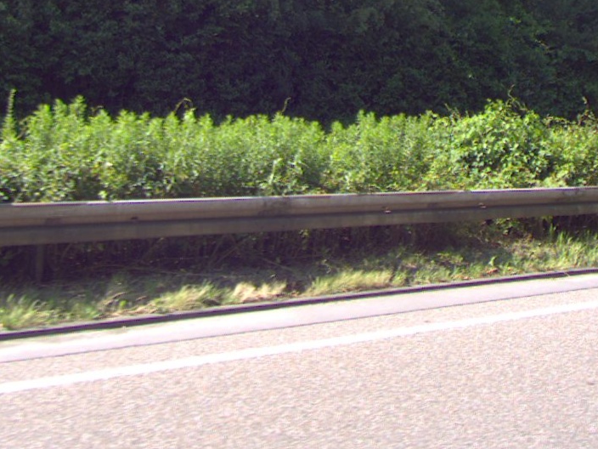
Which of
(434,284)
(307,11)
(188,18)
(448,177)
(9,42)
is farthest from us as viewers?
(307,11)

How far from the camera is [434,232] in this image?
9.38m

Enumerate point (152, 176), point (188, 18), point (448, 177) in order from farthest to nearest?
point (188, 18), point (448, 177), point (152, 176)

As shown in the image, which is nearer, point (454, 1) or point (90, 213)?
point (90, 213)

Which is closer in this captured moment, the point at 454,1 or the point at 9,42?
the point at 9,42

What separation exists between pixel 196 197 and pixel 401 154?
3.28 metres

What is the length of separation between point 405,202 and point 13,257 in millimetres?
3819

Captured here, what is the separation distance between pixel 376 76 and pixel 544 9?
11.6 m

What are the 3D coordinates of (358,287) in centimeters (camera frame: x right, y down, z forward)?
(50, 51, 745)

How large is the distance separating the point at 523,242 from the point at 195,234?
12.5ft

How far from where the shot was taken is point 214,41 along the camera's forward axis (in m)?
26.8

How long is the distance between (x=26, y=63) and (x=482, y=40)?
708 inches

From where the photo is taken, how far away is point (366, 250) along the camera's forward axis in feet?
27.3

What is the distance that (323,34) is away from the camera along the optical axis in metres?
29.1

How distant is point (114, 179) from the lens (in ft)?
22.3

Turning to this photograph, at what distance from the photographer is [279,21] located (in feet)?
89.4

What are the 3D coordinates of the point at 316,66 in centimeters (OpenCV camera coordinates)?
(59, -520, 2857)

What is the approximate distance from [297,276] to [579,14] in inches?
1381

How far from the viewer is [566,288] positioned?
7.86 m

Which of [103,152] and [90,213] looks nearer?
[90,213]

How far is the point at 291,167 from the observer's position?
26.6 feet

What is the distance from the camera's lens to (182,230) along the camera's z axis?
7.33 metres

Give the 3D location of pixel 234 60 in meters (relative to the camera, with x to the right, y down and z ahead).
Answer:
(-2.08, -4.99, 26.27)
